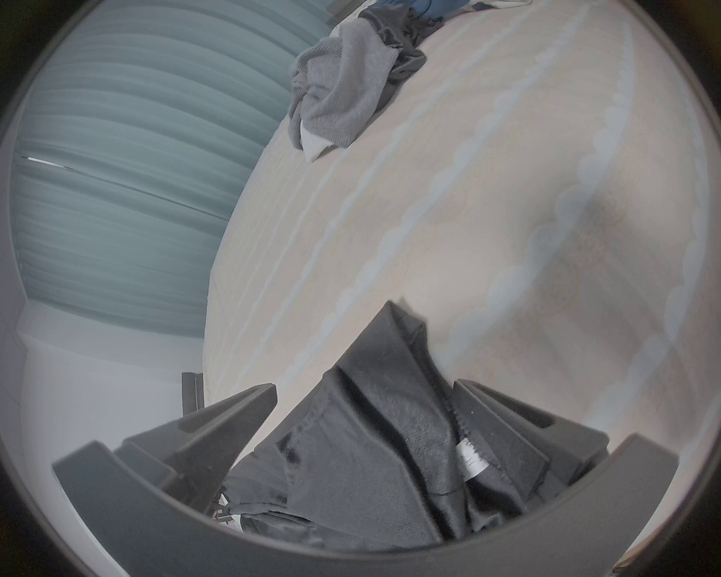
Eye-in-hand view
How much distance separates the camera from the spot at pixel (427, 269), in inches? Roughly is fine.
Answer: 5 inches
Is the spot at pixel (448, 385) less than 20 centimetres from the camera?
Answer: yes
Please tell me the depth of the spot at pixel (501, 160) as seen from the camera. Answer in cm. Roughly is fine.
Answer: 9 centimetres
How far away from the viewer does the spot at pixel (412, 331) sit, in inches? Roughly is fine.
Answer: 4 inches
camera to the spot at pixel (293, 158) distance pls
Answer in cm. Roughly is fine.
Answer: 36 centimetres
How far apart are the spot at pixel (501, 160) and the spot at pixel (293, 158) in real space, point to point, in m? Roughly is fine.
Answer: 0.41 metres
